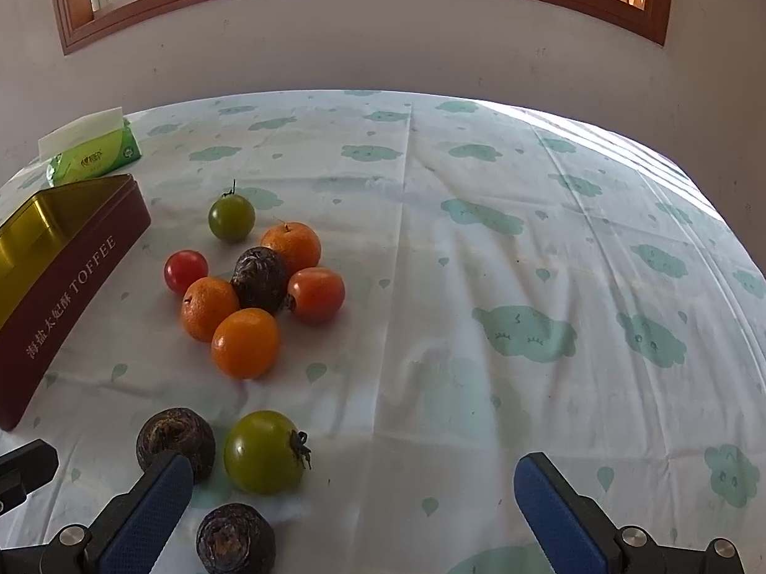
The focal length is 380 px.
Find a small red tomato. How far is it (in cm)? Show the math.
Pixel: (317, 293)
Edge pixels: (312, 267), (321, 323)
Apparent size = √((321 - 312)² + (323 - 267)²) = 57 px
Real size ≈ 3.2 cm
Distance = focal length × real size / apparent size = 380 × 3.2 / 57 = 21.3 cm
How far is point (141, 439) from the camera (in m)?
0.156
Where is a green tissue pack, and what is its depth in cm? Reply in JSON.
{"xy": [93, 144], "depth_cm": 36.7}
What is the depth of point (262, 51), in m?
0.665
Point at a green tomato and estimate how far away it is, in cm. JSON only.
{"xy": [265, 455], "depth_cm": 14.5}
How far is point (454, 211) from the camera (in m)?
0.298
